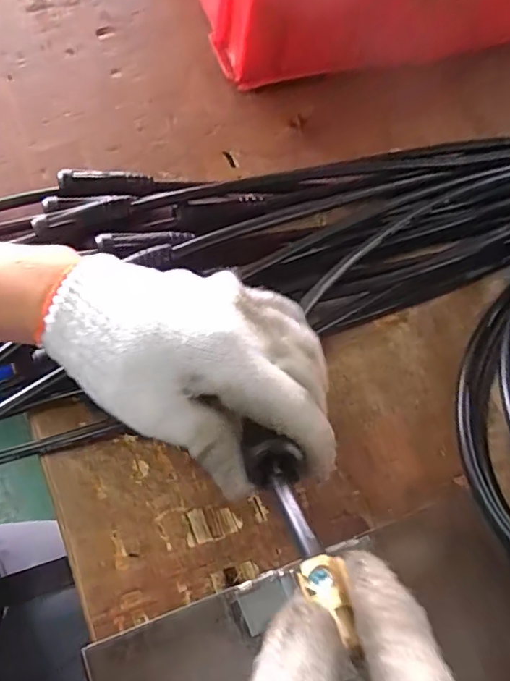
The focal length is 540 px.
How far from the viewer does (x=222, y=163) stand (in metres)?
0.527

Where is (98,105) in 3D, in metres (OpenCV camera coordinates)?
(-0.155, -0.211, 0.534)

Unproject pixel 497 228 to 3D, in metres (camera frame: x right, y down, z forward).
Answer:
(0.199, -0.084, 0.519)

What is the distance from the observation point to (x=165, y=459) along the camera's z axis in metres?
0.385

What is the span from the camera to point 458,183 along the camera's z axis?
532 millimetres

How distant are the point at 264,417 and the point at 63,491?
0.195 metres

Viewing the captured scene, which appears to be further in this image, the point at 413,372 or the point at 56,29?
the point at 56,29

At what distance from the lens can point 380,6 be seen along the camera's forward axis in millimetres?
560

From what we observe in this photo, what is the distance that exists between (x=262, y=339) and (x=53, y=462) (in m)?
0.206

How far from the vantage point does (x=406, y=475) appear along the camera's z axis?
414 millimetres

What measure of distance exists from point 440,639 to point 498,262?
0.315 metres

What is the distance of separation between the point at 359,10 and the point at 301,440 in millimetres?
452

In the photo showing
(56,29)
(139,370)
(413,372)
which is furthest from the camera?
(56,29)

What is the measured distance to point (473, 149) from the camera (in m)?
0.553

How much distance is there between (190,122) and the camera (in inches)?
21.41

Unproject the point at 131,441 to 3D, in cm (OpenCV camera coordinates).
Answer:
(-9.6, 8.1, 38.6)

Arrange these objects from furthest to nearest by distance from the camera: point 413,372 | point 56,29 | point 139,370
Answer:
1. point 56,29
2. point 413,372
3. point 139,370

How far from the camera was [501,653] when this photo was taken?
0.347 metres

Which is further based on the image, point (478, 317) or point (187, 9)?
point (187, 9)

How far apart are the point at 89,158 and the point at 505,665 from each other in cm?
51.2

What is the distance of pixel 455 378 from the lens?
462 millimetres

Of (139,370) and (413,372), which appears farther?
(413,372)

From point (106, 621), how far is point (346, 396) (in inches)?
9.75
